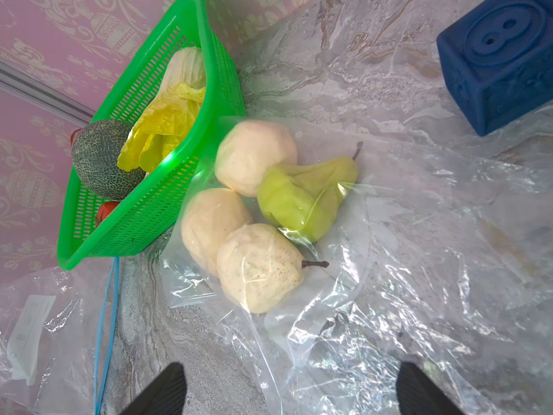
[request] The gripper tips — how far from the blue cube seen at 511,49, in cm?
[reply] 20.0 cm
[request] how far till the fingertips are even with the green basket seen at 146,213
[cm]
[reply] 26.1 cm
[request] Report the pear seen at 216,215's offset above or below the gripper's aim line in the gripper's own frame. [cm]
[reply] 2.2 cm down
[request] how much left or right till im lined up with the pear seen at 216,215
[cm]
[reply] 7.1 cm to the left
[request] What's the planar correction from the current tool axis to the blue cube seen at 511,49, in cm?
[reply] 12.5 cm to the right; 10.1 cm up
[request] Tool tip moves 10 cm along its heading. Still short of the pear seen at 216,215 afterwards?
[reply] yes
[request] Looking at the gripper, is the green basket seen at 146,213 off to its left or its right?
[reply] left
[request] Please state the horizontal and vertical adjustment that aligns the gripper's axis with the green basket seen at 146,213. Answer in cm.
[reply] 18.9 cm to the left; 6.1 cm down
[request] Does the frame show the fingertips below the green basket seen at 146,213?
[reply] yes
